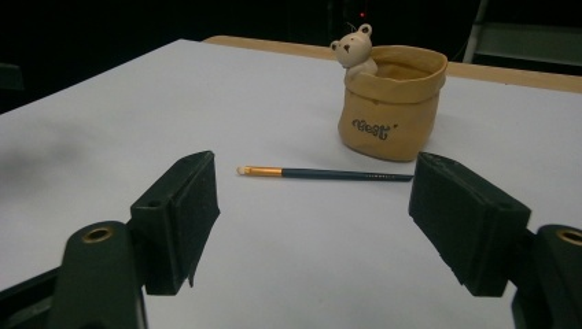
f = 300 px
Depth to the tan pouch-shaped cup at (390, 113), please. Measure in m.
0.230 meters
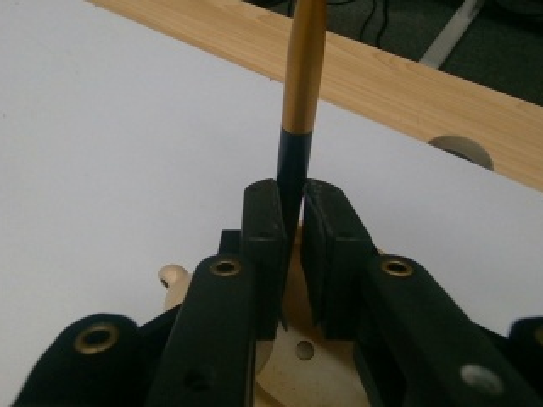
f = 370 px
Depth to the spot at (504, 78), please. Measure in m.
1.276 meters
